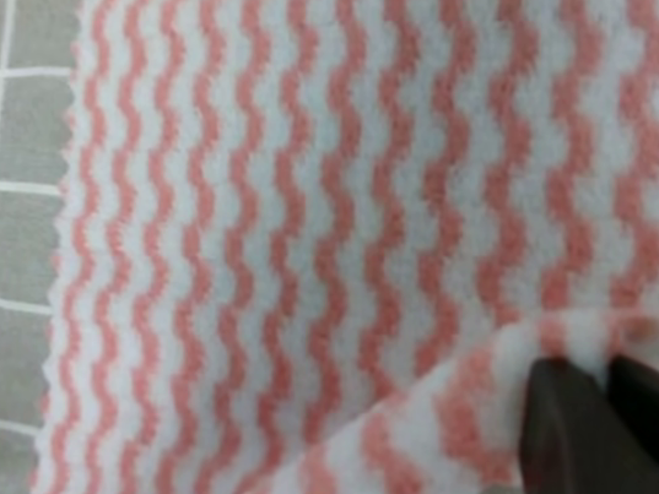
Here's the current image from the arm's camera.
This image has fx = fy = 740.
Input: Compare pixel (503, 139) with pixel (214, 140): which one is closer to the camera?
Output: pixel (503, 139)
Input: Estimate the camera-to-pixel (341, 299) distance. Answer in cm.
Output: roughly 19.4 centimetres
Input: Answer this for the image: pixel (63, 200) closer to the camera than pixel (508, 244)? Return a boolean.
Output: false
